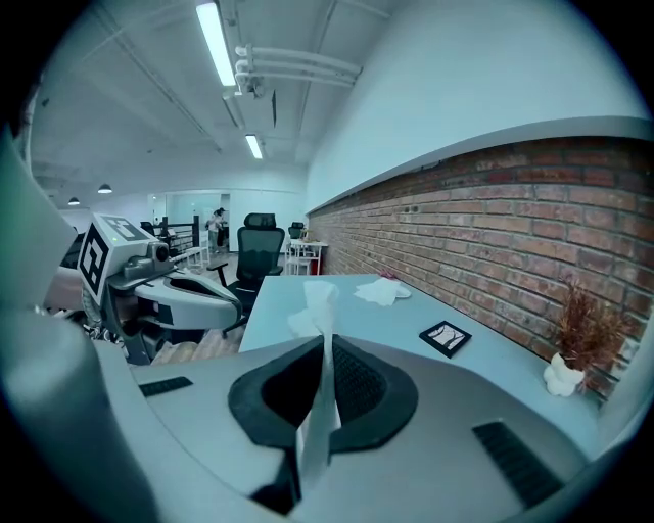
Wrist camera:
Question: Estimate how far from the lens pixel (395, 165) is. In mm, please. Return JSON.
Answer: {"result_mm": 760}

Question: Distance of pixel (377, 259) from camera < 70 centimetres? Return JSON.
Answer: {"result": false}

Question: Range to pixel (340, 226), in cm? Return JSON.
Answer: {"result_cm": 201.0}

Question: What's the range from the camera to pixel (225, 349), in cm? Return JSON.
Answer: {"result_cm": 104.7}

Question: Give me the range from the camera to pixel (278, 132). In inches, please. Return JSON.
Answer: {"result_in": 113.4}

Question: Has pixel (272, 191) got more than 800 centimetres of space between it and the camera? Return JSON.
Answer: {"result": false}

